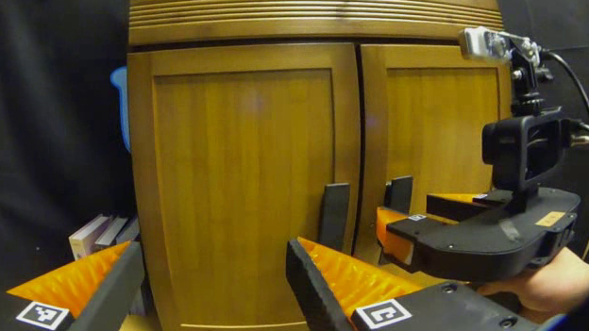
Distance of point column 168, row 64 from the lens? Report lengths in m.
It's 0.305 metres away.
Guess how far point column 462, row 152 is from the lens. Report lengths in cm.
I'd say 41.4 centimetres.
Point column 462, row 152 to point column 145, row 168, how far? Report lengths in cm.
Approximately 44.3 centimetres.
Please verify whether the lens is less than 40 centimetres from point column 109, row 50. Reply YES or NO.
NO
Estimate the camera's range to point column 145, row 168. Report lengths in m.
I'd estimate 0.331 metres.
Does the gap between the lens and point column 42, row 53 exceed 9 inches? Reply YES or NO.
YES
